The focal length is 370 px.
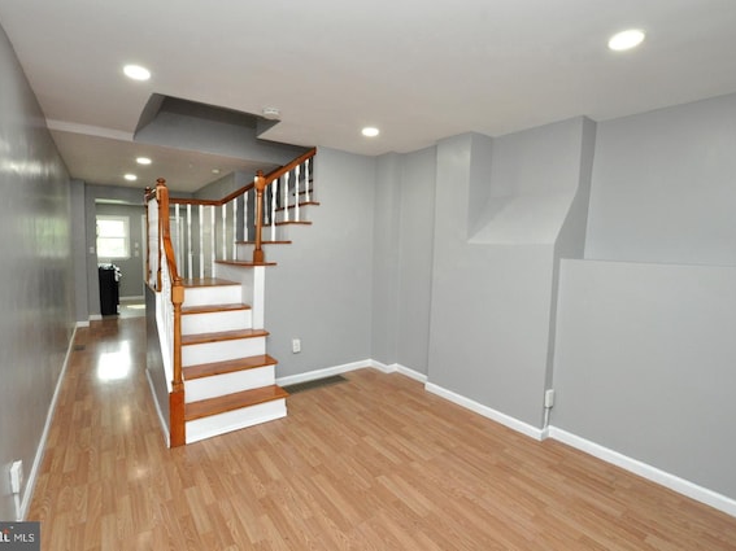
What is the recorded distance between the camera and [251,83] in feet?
7.85

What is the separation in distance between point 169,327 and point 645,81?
3.62 meters

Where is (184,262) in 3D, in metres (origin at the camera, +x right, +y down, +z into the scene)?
(-3.43, -0.24, 6.99)

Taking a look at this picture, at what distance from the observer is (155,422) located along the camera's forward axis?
2987 mm

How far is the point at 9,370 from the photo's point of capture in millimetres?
1786

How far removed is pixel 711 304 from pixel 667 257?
0.49 metres

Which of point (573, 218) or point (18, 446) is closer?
point (18, 446)

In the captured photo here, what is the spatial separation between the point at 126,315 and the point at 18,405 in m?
5.87

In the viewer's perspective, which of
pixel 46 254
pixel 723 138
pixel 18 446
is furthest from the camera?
pixel 46 254

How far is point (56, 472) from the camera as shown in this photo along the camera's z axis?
2.29 m

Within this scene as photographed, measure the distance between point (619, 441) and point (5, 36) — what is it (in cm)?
429

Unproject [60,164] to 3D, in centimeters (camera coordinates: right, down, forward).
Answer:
(-344, -125, 416)

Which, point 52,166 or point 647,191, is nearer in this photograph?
point 647,191

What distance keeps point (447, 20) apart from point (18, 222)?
2472mm

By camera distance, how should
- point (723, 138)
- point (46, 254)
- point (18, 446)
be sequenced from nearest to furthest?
1. point (18, 446)
2. point (723, 138)
3. point (46, 254)

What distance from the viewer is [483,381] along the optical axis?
3.27 metres

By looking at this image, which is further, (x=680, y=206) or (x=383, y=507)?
(x=680, y=206)

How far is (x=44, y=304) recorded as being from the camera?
113 inches

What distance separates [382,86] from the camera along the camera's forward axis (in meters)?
2.38

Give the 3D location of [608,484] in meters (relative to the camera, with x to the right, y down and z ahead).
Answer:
(1.51, 1.32, 2.37)

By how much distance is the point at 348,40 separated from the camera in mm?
1854

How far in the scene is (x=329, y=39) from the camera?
185 cm

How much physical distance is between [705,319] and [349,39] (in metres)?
2.58
